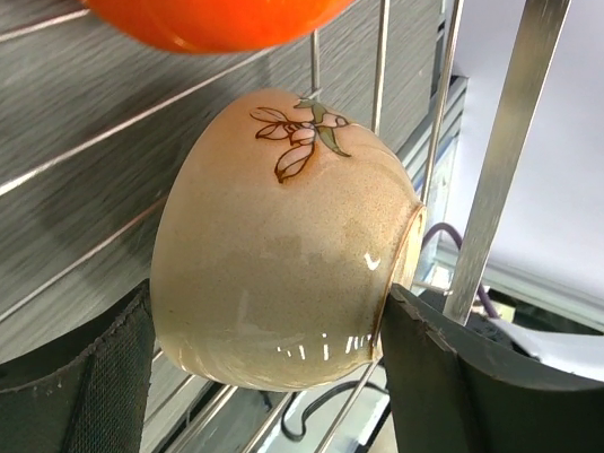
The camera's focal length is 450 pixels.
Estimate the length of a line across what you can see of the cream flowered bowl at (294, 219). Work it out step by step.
Physical size ≈ 9.3 cm
Edge pixels: (243, 385), (331, 110)
Apparent size = sqrt((331 - 243)^2 + (385 - 110)^2) = 289 px
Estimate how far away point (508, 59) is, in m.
0.463
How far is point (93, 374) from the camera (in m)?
0.088
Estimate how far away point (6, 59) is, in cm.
11.7
